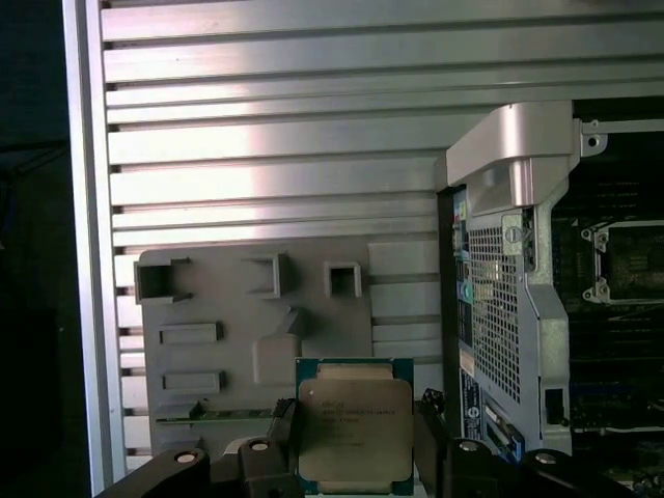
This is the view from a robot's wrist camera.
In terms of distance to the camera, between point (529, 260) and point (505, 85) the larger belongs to point (505, 85).
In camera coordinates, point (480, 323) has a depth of 12.5 in.
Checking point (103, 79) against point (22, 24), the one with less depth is point (103, 79).
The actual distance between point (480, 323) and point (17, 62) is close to 61.7 in.
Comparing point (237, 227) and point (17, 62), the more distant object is point (17, 62).
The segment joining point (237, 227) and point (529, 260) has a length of 10.3 in.
